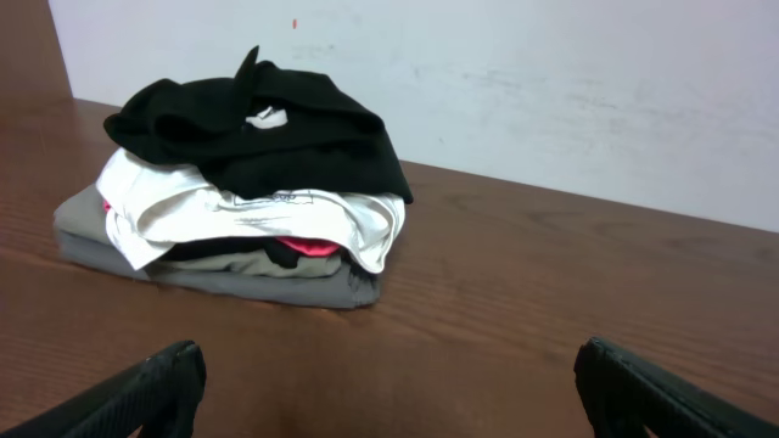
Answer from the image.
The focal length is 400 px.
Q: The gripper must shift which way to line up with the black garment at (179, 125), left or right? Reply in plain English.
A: For alignment with the black garment at (179, 125), the direction of travel is left.
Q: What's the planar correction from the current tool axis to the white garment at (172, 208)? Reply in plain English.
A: Aligning the claw with the white garment at (172, 208) in gripper coordinates takes 0.152 meters left and 0.041 meters down.
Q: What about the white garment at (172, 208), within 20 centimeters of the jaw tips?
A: no
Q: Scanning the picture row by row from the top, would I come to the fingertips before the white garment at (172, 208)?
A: No.
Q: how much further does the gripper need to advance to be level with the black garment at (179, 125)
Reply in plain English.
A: Moving straight along its axis, the tool tip reaches the level of the black garment at (179, 125) after 0.190 meters.
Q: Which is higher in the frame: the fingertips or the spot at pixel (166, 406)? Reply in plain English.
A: The fingertips are higher in the frame.
